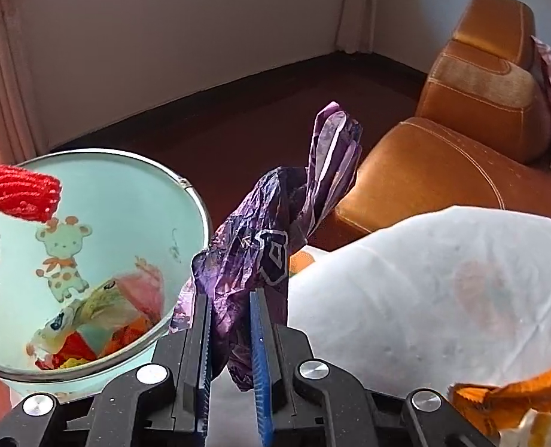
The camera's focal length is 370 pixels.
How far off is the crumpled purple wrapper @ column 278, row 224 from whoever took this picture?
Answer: 14.8 centimeters
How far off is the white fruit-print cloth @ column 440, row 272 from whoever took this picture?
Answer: 23.7 centimeters
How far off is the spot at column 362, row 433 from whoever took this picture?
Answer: 5.9 centimeters
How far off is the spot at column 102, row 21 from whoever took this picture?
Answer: 100.0 centimeters
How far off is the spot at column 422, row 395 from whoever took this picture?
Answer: 6.9 centimeters
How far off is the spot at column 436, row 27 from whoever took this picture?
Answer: 208.3 centimeters
